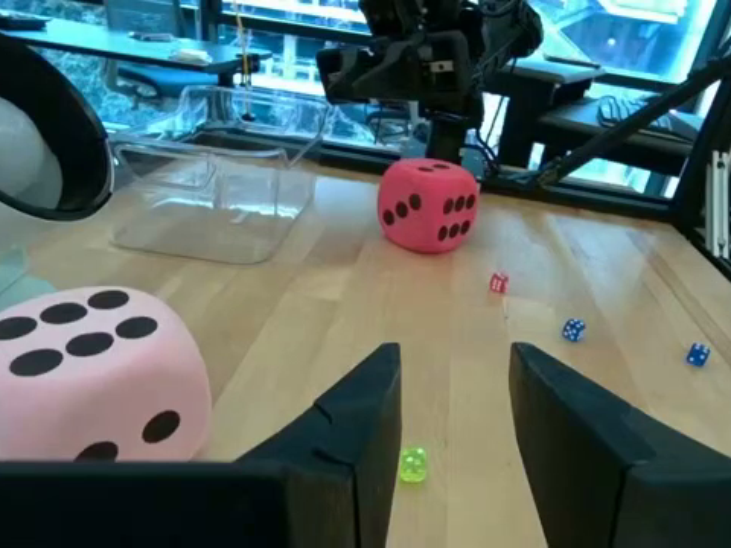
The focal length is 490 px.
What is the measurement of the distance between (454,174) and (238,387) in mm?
357

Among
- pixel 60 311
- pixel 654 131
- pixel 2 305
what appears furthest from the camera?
pixel 654 131

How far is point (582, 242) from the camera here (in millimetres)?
713

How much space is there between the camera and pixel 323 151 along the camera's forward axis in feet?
2.993

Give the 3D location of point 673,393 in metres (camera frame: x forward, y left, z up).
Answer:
(0.412, -0.273, -0.106)

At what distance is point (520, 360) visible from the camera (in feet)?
0.327

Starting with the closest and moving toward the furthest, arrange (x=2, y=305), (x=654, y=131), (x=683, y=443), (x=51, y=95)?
(x=683, y=443)
(x=51, y=95)
(x=2, y=305)
(x=654, y=131)

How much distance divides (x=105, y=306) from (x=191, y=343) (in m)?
0.049

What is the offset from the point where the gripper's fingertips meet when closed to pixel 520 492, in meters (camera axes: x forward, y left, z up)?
(0.188, -0.077, -0.115)

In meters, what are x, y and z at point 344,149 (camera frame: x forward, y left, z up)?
(0.941, 0.037, 0.234)

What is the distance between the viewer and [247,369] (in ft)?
1.237

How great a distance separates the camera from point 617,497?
0.192 ft

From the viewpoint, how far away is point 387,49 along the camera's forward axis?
1.670 ft

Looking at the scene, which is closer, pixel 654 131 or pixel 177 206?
pixel 177 206

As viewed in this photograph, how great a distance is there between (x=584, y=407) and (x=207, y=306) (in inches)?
16.30

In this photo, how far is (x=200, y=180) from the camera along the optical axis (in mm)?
684

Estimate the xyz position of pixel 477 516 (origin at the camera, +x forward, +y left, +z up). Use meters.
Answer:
(0.279, -0.065, -0.141)

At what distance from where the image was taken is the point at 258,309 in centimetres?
45.3

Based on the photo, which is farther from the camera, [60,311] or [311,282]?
[311,282]

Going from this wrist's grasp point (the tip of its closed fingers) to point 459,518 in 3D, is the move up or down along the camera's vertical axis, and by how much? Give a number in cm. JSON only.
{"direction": "down", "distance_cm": 12.0}

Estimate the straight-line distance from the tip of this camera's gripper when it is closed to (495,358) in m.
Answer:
0.334

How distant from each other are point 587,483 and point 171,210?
0.624 meters

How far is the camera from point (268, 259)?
0.540m

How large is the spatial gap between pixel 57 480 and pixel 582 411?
64 mm

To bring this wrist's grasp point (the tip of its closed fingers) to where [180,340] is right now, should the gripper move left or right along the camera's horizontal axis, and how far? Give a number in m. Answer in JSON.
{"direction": "left", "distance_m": 0.112}

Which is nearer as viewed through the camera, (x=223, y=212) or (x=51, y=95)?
(x=51, y=95)

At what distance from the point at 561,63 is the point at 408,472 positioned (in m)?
1.852
